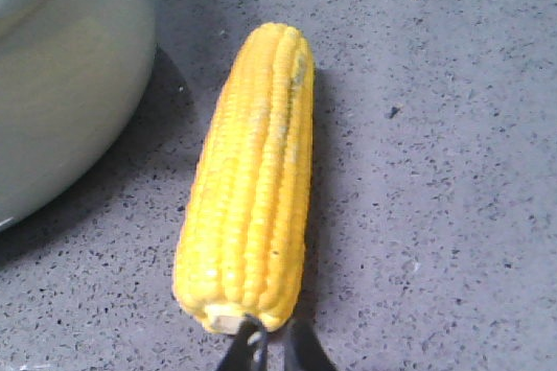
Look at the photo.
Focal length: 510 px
camera to the yellow corn at <239, 253> distance pls
1) 17.8 cm
2) 10.6 cm
1) 17.8 cm

How much jaw opening does the yellow corn at <239, 253> require?
1) 4.7 cm
2) 1.1 cm
3) 2.3 cm
4) 0.5 cm
1) 4.7 cm

